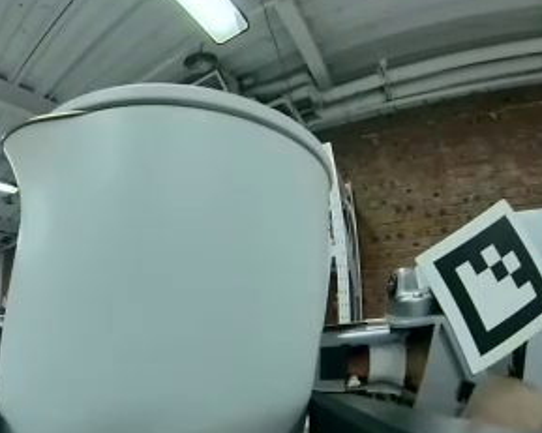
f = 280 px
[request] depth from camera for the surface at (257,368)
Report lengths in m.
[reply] 0.082 meters
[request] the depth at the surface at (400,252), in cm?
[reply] 206.0 centimeters
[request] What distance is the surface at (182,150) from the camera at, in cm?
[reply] 8.3 centimeters
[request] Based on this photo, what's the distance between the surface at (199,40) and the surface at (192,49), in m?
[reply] 0.092 meters
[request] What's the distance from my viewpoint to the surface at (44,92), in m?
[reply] 1.848 meters
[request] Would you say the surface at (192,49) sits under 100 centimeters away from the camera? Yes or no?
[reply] No
